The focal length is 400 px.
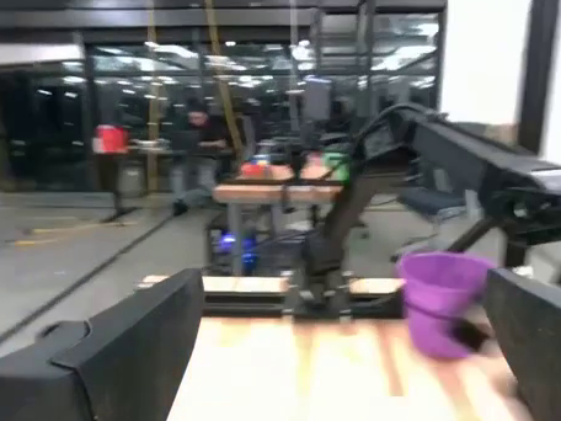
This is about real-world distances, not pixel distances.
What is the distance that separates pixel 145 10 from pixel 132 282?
3.188m

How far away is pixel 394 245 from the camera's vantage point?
3.543 meters

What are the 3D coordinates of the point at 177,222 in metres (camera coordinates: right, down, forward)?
(-1.160, 0.136, 4.650)

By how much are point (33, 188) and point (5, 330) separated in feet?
10.662

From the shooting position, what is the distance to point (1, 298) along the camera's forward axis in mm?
2901

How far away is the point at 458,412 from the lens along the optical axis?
497 millimetres

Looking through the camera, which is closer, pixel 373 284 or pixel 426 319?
pixel 426 319

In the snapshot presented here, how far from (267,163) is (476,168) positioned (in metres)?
1.969

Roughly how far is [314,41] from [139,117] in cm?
224.0

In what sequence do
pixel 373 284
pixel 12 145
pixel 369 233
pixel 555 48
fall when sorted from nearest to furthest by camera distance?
pixel 555 48 → pixel 373 284 → pixel 369 233 → pixel 12 145

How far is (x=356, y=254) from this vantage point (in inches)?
132.71

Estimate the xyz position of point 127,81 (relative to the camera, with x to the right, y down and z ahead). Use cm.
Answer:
(-177.7, -149.9, 481.8)

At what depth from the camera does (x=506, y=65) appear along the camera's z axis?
4.032 m

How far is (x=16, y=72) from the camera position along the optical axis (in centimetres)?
487.3

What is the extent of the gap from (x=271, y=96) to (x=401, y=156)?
4425 mm

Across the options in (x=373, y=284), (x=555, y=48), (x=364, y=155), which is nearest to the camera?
(x=364, y=155)

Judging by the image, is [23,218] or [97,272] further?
[23,218]

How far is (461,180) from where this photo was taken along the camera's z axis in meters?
0.351

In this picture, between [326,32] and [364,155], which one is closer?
[364,155]

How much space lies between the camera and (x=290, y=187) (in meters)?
1.988

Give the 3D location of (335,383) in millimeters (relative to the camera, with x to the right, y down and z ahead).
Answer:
(80, 253, 572)

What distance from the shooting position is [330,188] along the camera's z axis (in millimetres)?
1949

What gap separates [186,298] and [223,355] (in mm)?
606
